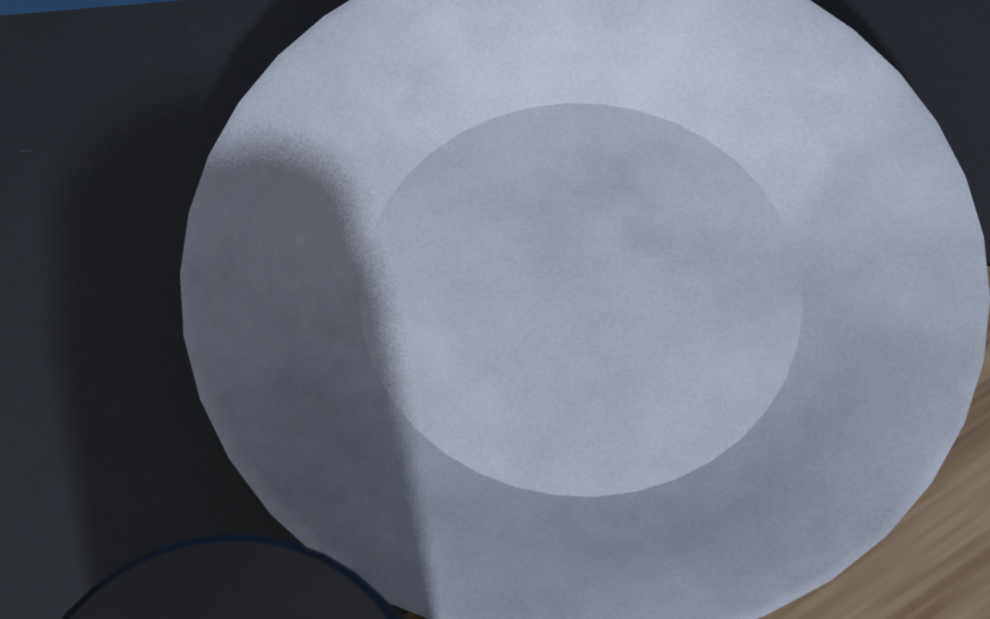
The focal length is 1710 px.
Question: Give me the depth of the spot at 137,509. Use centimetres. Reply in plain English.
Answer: It's about 43.3 cm away.

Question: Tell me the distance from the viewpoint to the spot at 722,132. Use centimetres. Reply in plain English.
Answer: Somewhere near 47.3 cm.

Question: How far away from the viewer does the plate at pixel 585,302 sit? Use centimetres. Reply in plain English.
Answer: I'd say 45.1 cm.

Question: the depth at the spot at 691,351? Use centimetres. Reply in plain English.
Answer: Estimated at 44.4 cm.

